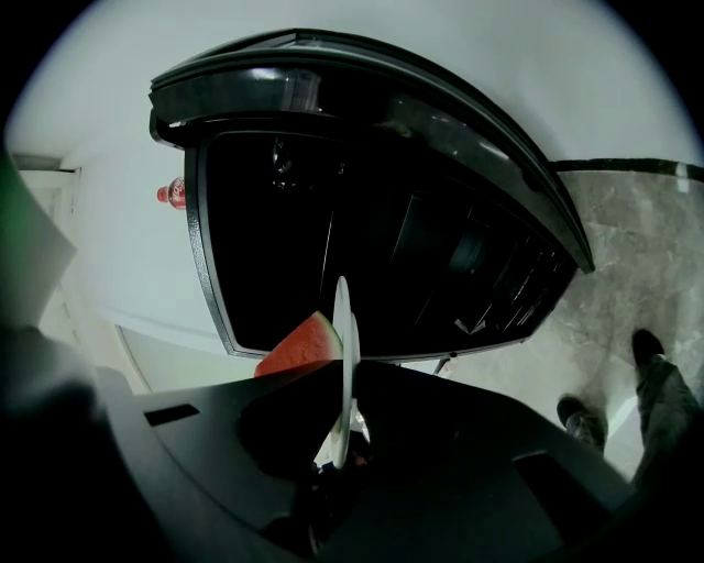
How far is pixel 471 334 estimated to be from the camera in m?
0.422

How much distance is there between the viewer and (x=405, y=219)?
484 mm

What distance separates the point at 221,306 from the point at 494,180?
0.383m

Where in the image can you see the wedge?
(299, 343)

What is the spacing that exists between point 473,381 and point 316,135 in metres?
1.233

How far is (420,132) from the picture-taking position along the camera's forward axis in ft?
0.342

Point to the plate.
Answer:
(348,362)

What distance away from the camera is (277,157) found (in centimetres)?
15.6

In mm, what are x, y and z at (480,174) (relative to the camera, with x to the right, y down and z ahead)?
(136, -112, 131)

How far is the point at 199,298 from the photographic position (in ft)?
1.816

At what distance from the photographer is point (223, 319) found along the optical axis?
0.714ft

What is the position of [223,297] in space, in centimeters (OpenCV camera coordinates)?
(-18.0, 2.4, 20.1)

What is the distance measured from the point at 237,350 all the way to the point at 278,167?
1.021ft

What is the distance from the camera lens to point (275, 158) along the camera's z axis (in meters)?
0.157

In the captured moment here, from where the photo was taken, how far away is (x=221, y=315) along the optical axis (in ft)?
0.698
